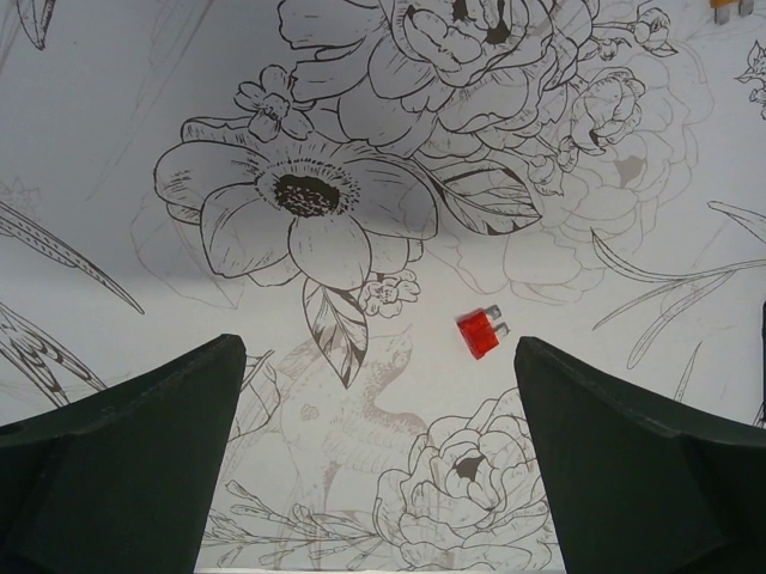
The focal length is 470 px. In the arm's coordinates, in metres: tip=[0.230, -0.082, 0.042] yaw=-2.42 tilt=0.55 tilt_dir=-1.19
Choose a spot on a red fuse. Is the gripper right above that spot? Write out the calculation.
Red fuse: pixel (482, 337)
Going straight down, the gripper lands at: (347, 298)
Offset right in the image ≈ 0.057 m
Offset up in the image ≈ -0.021 m
Image right, in the arm's axes = (cos(yaw), sin(yaw)) = (cos(-2.42), sin(-2.42)) = (-0.751, -0.661)
Image up, in the arm's axes = (-sin(yaw), cos(yaw)) = (0.661, -0.751)
Move = offset right * image right + offset up * image up = 0.057 * (-0.751, -0.661) + (-0.021) * (0.661, -0.751) = (-0.057, -0.022) m
Target = tip + move = (0.230, -0.082) + (-0.057, -0.022) = (0.173, -0.104) m
Distance to move = sqrt((-0.057)^2 + (-0.022)^2) = 0.061 m
Lined up (within 0.02 m)? 0.061 >= 0.02, so no
